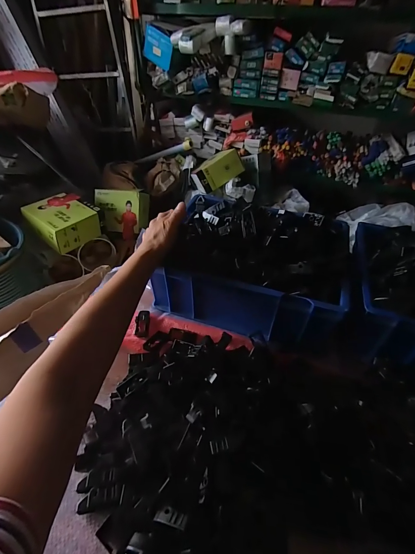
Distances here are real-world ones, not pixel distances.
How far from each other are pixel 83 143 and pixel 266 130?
1.072 meters

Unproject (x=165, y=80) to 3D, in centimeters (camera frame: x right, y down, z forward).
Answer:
(-21.9, -103.4, 149.8)

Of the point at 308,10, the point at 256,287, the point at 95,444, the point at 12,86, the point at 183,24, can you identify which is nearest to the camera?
the point at 95,444

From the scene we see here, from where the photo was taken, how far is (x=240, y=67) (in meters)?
1.443

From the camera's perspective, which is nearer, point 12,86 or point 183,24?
point 12,86

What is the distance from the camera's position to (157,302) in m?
0.567

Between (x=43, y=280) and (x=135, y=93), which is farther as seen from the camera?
(x=135, y=93)

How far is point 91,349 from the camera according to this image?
0.303 metres

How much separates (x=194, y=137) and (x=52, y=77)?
792 mm

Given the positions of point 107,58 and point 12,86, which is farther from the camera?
point 107,58

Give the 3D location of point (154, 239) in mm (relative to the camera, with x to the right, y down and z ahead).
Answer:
(-79, -56, 427)

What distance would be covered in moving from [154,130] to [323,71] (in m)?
0.980

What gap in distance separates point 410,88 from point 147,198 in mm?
1298

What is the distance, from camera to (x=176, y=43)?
1314 mm

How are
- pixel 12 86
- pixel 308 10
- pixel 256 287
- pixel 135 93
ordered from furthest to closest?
pixel 135 93 > pixel 308 10 > pixel 12 86 > pixel 256 287

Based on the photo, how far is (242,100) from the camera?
5.113 ft

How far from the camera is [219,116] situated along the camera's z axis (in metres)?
1.629

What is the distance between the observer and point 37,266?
3.868 ft

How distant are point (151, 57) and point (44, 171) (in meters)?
0.823

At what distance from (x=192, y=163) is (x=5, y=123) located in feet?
2.737

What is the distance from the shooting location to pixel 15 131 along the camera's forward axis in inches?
49.04

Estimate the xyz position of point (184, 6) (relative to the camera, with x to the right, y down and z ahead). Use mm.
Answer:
(-115, -1317, 1390)

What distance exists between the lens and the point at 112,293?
0.345 meters
